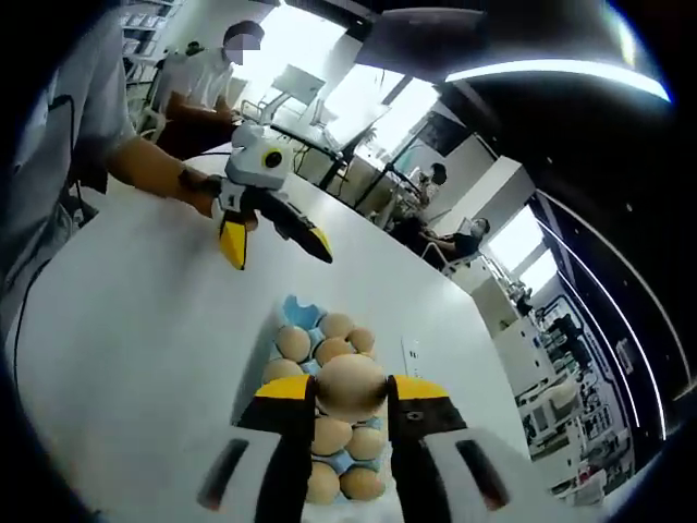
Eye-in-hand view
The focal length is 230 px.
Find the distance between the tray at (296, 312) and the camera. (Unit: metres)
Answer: 0.294 metres.
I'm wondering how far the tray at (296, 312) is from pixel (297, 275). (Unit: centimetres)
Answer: 9.9 centimetres.
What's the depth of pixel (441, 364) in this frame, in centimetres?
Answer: 46.1 centimetres.
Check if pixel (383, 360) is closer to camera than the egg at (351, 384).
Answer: No.
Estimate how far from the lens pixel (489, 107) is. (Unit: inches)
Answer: 98.1 inches.
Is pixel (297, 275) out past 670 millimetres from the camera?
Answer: No.
